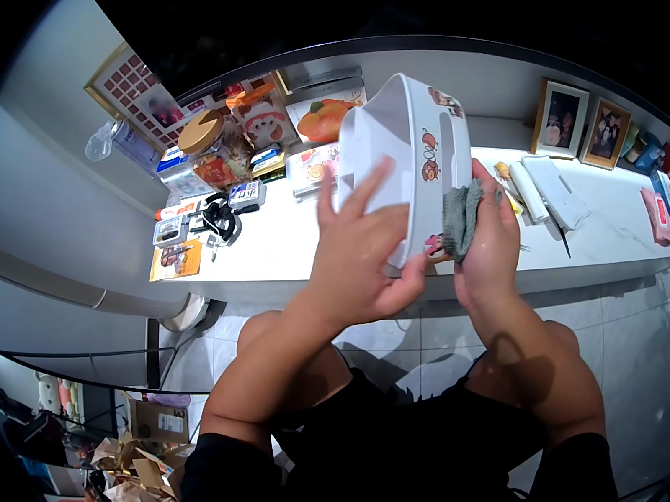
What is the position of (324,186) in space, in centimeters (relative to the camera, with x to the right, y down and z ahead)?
(-1.1, -6.7, 25.9)

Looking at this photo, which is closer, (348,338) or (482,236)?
(482,236)

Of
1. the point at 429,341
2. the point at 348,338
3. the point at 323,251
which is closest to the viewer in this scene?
the point at 323,251

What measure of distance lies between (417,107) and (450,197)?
0.10m

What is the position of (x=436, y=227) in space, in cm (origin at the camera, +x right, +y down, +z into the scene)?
(9.7, -2.3, 23.2)

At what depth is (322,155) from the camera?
509 mm

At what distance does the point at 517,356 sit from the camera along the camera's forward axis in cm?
20.3

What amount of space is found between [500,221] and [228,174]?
0.52 metres

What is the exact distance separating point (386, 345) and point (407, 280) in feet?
2.00

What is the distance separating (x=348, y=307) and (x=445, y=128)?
20.7 cm

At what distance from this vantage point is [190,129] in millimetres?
437

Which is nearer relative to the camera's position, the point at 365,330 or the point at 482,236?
the point at 482,236

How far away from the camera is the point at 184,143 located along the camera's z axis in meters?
0.43

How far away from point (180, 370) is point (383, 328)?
0.86 m

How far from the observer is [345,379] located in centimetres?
42.2

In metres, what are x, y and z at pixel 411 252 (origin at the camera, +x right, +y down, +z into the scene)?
(0.069, 0.001, 0.225)

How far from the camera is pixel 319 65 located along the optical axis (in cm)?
44.3

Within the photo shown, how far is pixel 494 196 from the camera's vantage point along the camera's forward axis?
0.743ft

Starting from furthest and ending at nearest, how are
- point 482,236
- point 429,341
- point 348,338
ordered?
1. point 348,338
2. point 429,341
3. point 482,236

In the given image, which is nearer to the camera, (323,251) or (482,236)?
(482,236)

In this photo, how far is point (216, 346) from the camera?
2.877 ft

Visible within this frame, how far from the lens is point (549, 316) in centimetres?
62.5

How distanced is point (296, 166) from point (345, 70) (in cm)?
22.8
